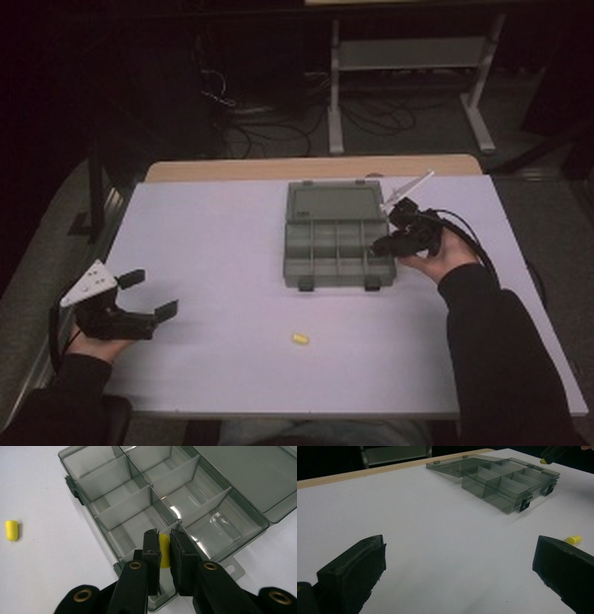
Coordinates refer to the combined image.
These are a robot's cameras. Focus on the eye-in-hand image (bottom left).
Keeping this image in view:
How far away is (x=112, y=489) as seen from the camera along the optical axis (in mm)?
199

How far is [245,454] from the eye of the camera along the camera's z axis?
7.97 inches

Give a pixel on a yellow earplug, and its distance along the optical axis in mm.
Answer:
(164, 550), 87 mm

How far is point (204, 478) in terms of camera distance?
19.5cm

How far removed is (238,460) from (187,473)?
0.082 m

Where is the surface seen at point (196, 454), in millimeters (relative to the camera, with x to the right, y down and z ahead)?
(52, -82, 163)

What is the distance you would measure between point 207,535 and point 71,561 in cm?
16.0

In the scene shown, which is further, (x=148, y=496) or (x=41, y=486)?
(x=41, y=486)

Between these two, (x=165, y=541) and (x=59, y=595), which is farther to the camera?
(x=59, y=595)

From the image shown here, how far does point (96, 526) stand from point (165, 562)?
0.128 m

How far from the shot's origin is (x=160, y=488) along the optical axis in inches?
6.70

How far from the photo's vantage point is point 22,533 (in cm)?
19.3

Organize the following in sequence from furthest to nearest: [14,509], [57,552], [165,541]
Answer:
[14,509] → [57,552] → [165,541]

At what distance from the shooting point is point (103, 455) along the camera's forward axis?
20.7cm

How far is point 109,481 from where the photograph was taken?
0.186 metres

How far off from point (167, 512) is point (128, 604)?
11.5cm

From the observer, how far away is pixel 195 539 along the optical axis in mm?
174

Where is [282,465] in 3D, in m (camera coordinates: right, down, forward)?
(0.169, -0.082, 0.192)
